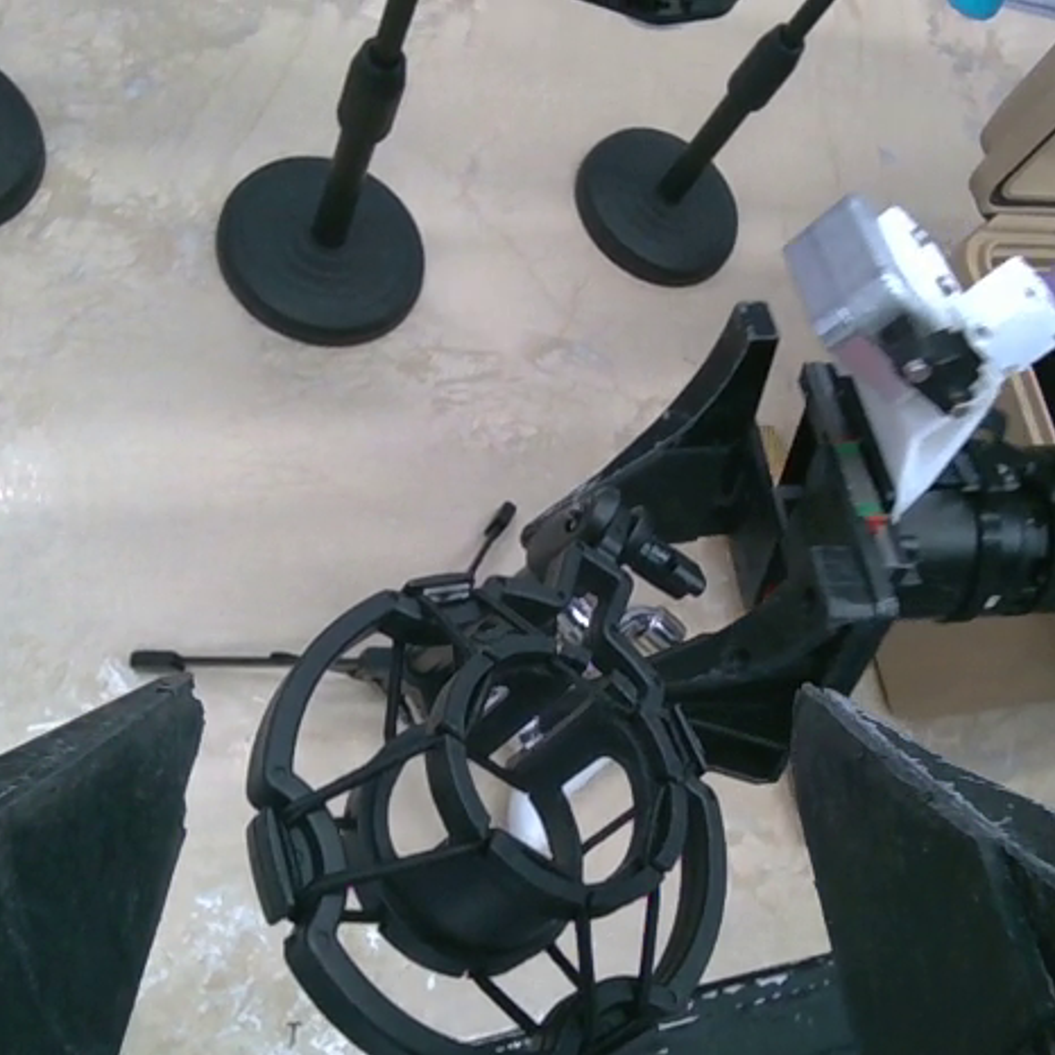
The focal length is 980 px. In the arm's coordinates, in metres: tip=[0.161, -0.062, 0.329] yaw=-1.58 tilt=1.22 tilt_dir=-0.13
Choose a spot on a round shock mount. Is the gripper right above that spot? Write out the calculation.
Round shock mount: at (483, 906)
Going straight down, the gripper lands at: (462, 722)
Error right in the image ≈ 0.008 m
Error up in the image ≈ -0.030 m
Image right, in the arm's axes = (cos(yaw), sin(yaw)) = (cos(-1.58), sin(-1.58)) = (-0.009, -1.000)
Image up, in the arm's axes = (-sin(yaw), cos(yaw)) = (1.000, -0.009)
Move = error right × image right + error up × image up = 0.008 × (-0.009, -1.000) + (-0.030) × (1.000, -0.009) = (-0.030, -0.008) m
Goal = tip + move = (0.161, -0.062) + (-0.030, -0.008) = (0.131, -0.070) m
Length of the move = √((-0.030)² + (-0.008)²) = 0.031 m
Lined up (within 0.02 m)? 0.031 ≥ 0.02, so no
